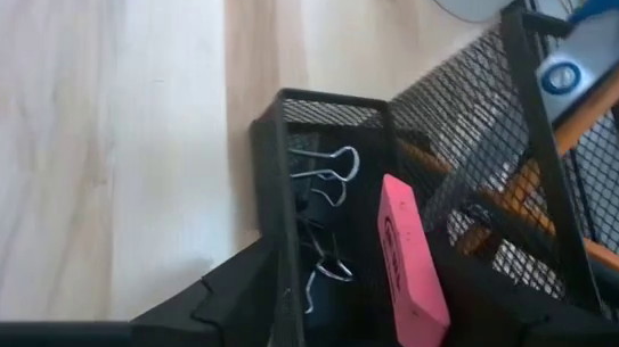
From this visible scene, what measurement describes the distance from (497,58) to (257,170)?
10.2 centimetres

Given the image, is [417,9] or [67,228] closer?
[67,228]

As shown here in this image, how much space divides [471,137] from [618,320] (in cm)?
6.9

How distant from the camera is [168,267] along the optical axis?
0.460ft

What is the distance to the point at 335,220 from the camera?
152 millimetres

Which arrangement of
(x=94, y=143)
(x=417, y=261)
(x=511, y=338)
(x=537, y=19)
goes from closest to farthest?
1. (x=511, y=338)
2. (x=417, y=261)
3. (x=537, y=19)
4. (x=94, y=143)

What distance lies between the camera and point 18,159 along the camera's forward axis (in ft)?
0.423

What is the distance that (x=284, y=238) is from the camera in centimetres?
12.8

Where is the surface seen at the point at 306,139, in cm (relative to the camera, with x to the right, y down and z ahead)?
(-0.1, -1.4, 15.7)

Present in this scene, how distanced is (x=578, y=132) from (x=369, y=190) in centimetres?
7.6

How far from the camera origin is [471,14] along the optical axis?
0.874 feet

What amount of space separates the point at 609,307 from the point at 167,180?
15.6 centimetres

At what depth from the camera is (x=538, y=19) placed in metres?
0.114

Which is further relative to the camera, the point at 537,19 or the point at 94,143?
the point at 94,143

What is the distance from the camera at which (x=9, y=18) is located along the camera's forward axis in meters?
0.140

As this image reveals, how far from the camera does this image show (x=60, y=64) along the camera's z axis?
143 mm

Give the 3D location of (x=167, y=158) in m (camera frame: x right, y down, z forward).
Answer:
(-0.058, -0.006, 0.152)

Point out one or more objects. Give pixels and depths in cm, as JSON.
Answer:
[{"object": "pink eraser", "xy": [413, 266], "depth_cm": 8.6}]
